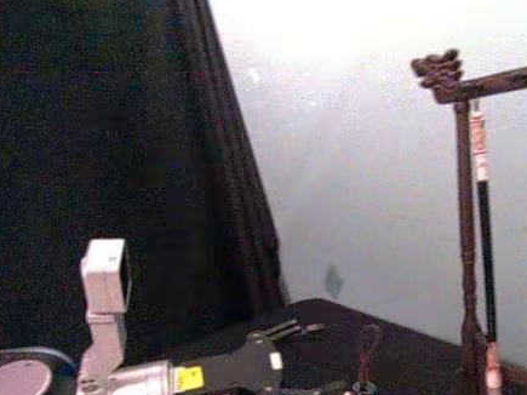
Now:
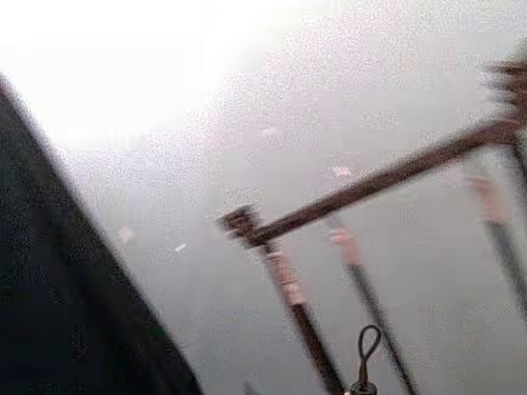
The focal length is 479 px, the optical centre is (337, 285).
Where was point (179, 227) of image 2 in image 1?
[318, 79]
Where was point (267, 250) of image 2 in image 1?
[466, 108]
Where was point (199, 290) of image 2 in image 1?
[315, 154]
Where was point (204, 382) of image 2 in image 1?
[285, 252]
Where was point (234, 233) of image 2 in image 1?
[420, 82]
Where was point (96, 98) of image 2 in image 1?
out of view
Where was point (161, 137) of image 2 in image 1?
out of view
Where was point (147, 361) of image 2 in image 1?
[237, 214]
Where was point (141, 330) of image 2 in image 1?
[240, 180]
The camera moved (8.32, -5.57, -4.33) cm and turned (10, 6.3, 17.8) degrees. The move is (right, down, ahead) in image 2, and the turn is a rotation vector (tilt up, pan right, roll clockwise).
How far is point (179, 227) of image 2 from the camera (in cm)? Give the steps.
In image 1: (318, 79)
Lens distortion: small
With the camera's turn undone = (318, 79) rotated by (-10, -6.3, -17.8) degrees = (221, 191)
Shift in x = 221 - 179 = 42 px
Pixels from centre = 221 - 337 = -116 px
Depth = (focal length * move right - pixels from centre * move ahead) / shift = (479 * 8.32 - (-116) * (-4.33)) / 42 = (3985.28 - 502.28) / 42 = 3483 / 42 = 82.9 cm
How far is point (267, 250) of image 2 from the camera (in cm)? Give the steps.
In image 1: (466, 108)
Lens distortion: small
With the camera's turn undone = (466, 108) rotated by (-10, -6.3, -17.8) degrees = (363, 179)
Shift in x = 363 - 267 = 96 px
Pixels from centre = 363 - 337 = 26 px
Depth = (focal length * move right - pixels from centre * move ahead) / shift = (479 * 8.32 - 26 * (-4.33)) / 96 = (3985.28 - (-112.58)) / 96 = 4097.86 / 96 = 42.7 cm
